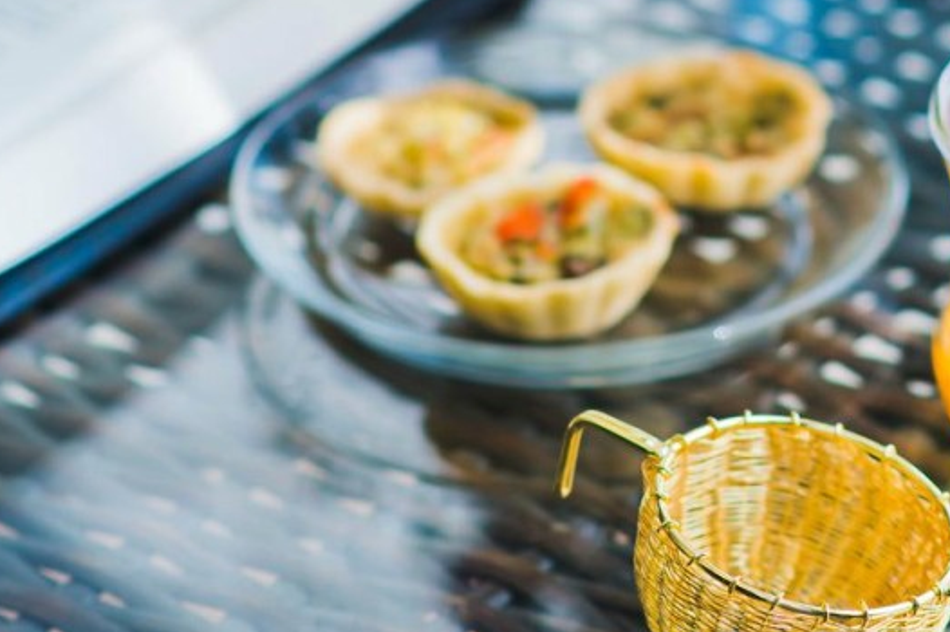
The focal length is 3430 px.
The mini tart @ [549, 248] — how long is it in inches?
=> 1.9
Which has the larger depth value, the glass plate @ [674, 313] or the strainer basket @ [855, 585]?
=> glass plate
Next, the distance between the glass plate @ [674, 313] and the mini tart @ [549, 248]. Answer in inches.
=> 1.1
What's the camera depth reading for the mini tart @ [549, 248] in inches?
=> 25.9
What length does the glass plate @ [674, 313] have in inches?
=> 5.0
